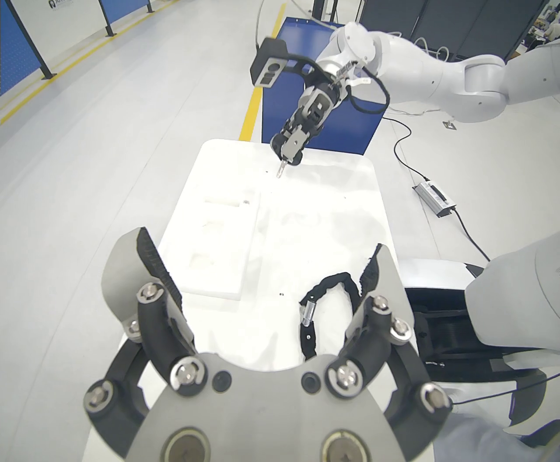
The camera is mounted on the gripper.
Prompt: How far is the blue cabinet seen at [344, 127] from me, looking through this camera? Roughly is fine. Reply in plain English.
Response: The blue cabinet seen at [344, 127] has a depth from the camera of 72 cm.

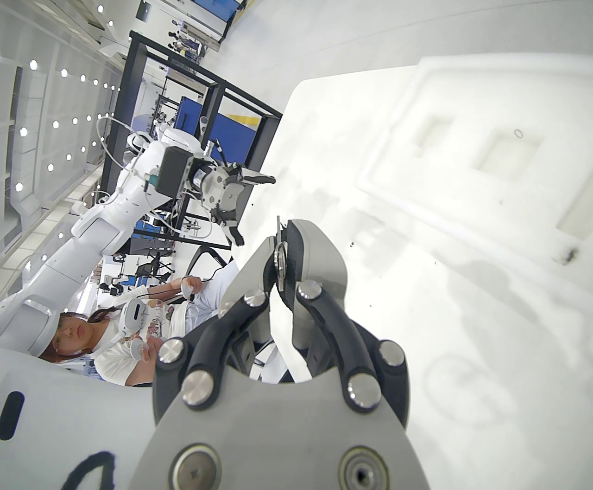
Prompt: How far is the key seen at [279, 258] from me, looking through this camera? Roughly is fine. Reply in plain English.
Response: The key seen at [279, 258] has a depth from the camera of 11 cm.

